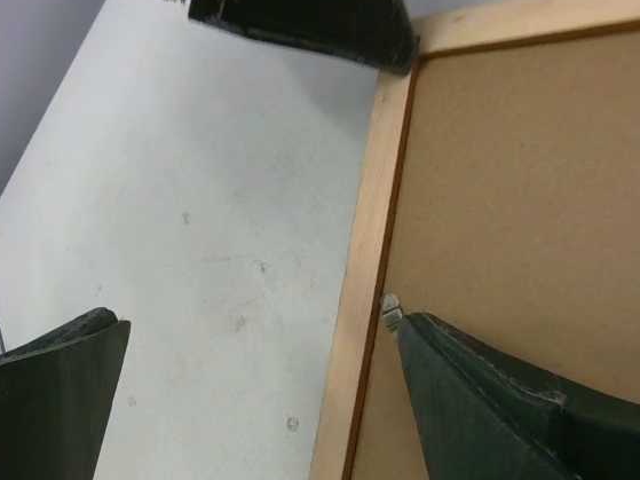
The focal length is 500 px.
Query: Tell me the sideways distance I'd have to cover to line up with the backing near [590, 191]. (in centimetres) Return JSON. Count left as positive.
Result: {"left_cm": -10.4}
